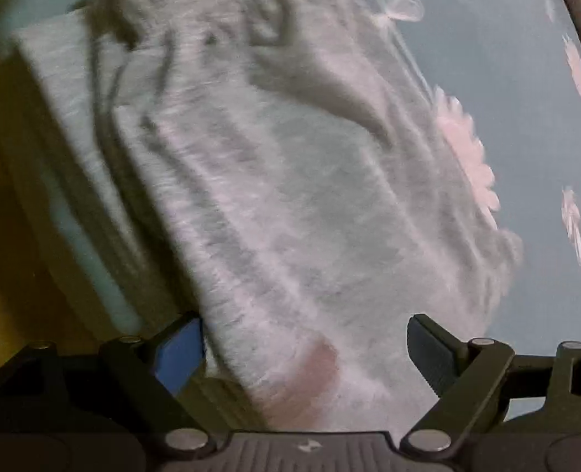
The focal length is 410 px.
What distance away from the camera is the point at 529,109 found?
427mm

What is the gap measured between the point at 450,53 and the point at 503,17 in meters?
0.198

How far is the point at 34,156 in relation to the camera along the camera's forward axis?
14.7 cm

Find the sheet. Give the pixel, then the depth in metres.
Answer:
[517, 67], 0.424 metres

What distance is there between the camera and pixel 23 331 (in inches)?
5.71

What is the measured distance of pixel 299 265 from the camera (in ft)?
0.599

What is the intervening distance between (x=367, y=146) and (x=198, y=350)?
5.45 inches

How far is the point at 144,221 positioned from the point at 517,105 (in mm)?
433

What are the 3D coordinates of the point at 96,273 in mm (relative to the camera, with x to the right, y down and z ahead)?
(-83, 16, 161)

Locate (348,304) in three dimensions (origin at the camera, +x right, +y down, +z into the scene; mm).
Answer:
(27, 33, 193)

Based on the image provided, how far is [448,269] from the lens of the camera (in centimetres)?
25.4

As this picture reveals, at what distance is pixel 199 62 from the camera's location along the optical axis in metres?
0.159

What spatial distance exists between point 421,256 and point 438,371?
0.121 metres

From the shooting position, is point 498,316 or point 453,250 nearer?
point 453,250

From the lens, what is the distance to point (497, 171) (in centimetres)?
35.6

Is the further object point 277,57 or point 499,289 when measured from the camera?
point 499,289

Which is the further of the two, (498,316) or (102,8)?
(498,316)

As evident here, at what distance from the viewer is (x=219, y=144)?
0.547ft
